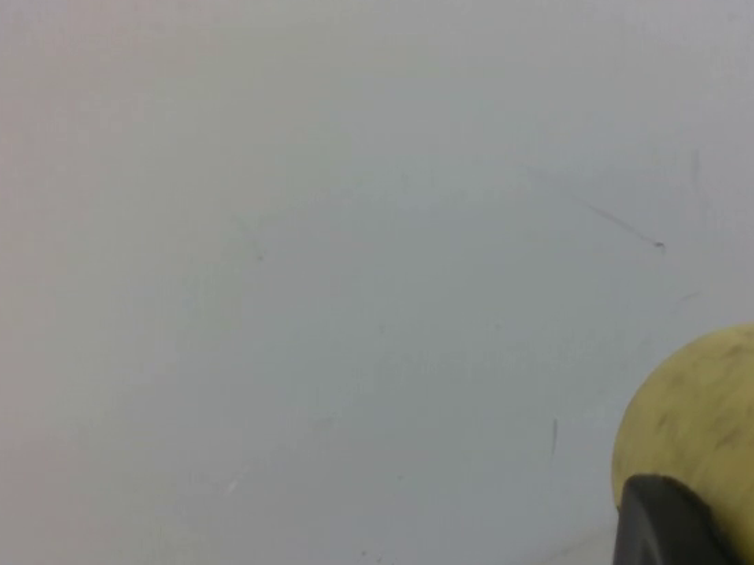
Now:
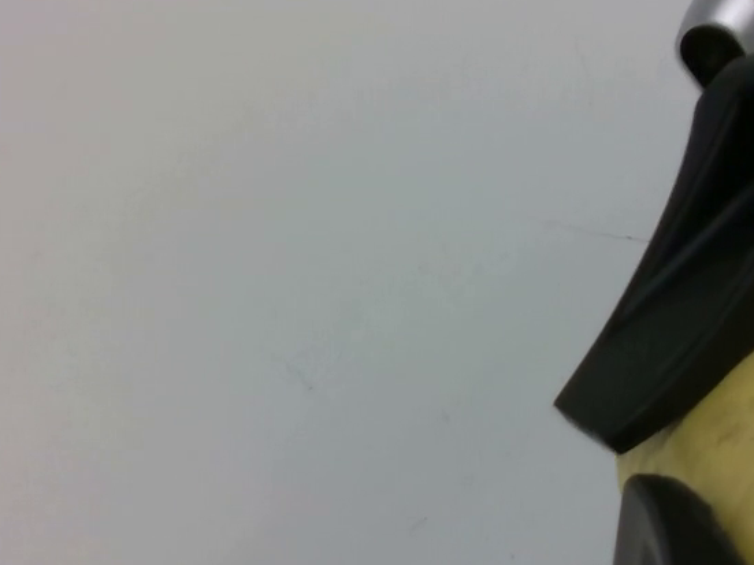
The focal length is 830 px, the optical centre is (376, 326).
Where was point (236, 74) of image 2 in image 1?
out of view
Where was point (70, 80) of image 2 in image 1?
out of view
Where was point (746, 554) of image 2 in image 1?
on the gripper
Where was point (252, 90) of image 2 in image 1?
out of view
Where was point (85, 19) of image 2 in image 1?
out of view
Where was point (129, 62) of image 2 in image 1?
out of view
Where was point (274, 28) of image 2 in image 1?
out of view
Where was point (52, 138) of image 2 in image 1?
out of view
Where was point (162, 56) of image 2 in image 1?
out of view
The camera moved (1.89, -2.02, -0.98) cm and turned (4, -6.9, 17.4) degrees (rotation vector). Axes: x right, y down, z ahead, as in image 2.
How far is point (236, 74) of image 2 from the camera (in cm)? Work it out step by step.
In image 1: out of view, so can't triangulate
Depth: about 41.1 cm
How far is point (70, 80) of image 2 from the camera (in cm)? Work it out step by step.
In image 1: out of view, so can't triangulate
Depth: about 39.5 cm
